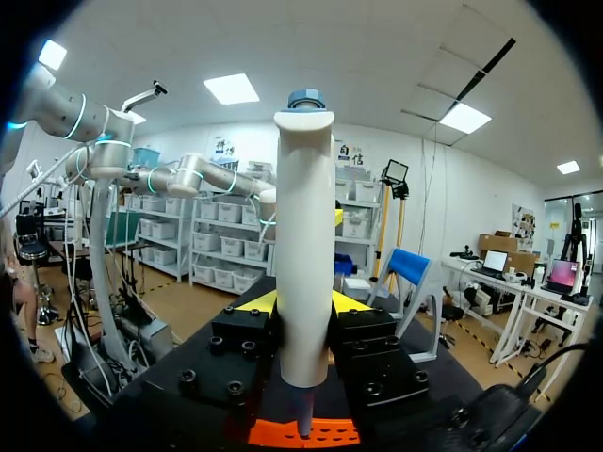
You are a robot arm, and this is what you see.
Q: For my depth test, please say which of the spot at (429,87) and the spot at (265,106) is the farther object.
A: the spot at (265,106)
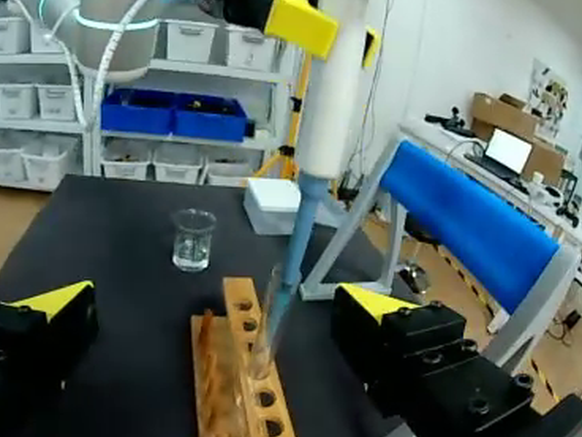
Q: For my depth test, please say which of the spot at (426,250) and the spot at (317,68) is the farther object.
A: the spot at (426,250)
